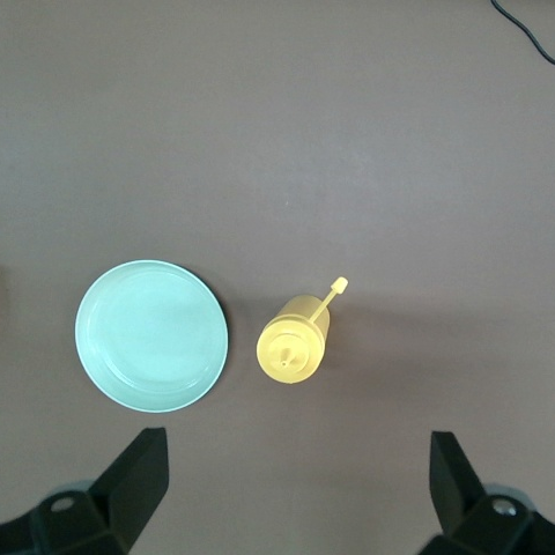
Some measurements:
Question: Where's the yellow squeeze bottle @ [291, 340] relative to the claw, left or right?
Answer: Going by the photo, left.

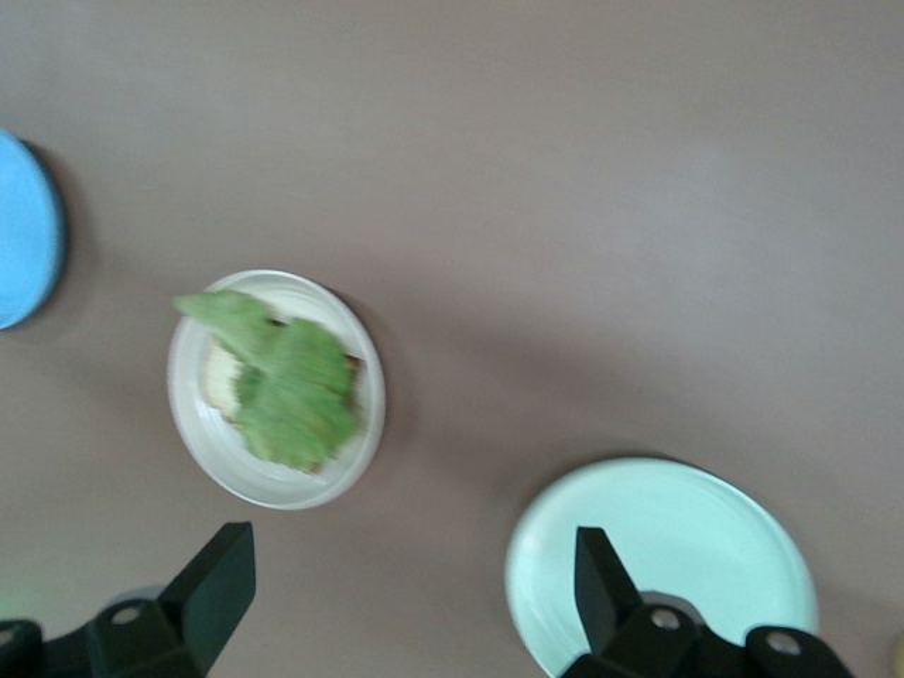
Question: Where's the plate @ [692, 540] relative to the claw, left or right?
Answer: Going by the photo, right.

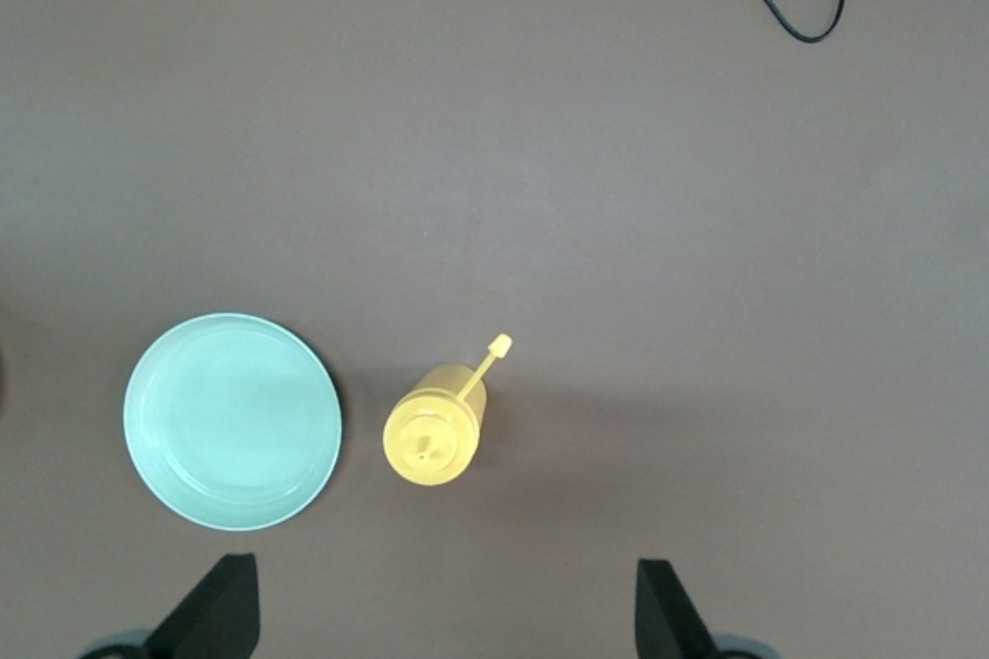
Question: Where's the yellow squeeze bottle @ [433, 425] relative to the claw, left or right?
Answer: Going by the photo, left.

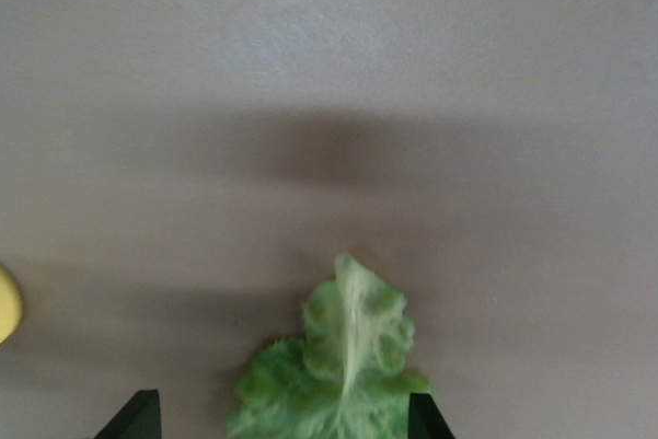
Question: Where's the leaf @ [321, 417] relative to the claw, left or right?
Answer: Going by the photo, right.

